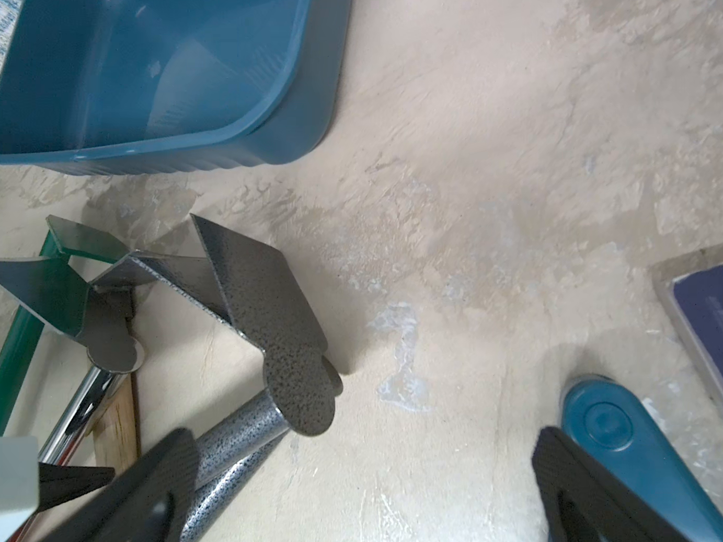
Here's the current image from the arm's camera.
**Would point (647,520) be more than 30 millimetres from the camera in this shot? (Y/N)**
Y

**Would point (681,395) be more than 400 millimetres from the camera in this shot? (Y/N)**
N

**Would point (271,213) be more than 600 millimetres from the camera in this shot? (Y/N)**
N

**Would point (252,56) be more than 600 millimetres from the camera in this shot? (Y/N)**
N

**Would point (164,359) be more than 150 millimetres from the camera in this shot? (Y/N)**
Y

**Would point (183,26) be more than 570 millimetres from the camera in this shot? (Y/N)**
N

